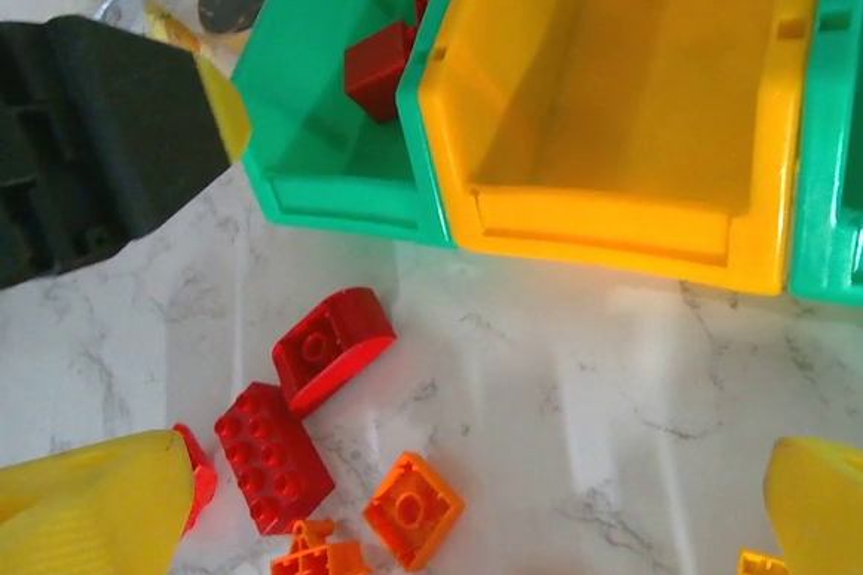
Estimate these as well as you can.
Which way is the yellow container at (612, 86) from the fingertips, left or right, and how far? Reply in plain English.
Answer:
For the fingers to line up with the yellow container at (612, 86), the hand should shift 2.3 inches to the right.
